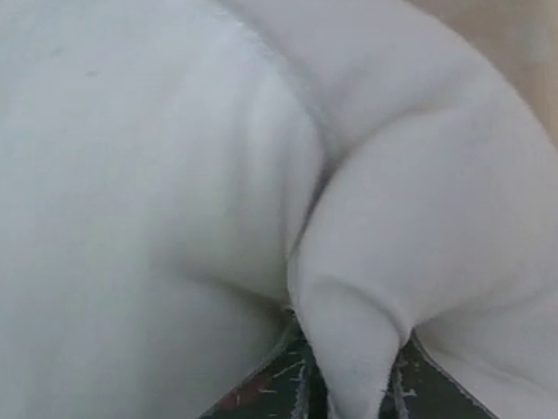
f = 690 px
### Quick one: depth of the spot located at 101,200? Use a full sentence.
From the viewpoint of this photo, the spot located at 101,200 is 18.8 cm away.

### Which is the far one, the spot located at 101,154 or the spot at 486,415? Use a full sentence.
Comparing how far the spot located at 101,154 and the spot at 486,415 are from the camera, the farther is the spot located at 101,154.

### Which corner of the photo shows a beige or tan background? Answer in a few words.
The top right corner

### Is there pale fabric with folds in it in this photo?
Yes, pale folded fabric is in view.

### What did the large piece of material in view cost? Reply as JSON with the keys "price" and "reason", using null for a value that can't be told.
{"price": null, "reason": "The photo can't show what the material cost."}

